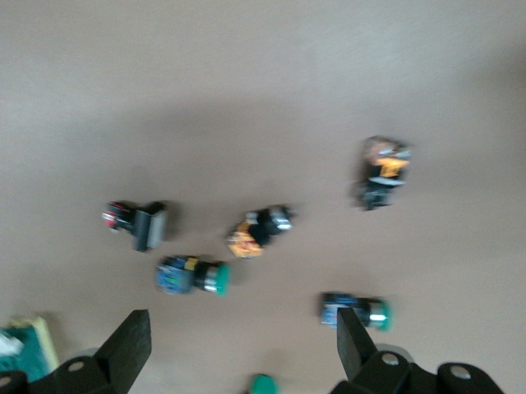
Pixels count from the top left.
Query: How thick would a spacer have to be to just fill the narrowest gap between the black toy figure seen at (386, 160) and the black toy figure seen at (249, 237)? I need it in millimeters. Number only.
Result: 73
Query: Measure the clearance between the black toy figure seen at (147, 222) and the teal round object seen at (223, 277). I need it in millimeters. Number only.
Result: 71
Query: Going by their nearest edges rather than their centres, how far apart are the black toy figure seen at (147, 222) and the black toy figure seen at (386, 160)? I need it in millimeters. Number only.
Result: 209
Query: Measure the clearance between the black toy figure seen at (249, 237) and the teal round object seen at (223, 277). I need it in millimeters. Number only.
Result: 26
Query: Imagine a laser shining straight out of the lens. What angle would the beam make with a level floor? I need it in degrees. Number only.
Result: 71
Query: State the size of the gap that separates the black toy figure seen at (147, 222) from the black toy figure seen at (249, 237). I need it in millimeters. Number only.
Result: 71
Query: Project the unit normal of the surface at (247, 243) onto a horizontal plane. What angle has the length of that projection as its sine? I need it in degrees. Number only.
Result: 9
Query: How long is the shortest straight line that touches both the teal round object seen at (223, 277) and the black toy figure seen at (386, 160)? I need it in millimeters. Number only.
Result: 168
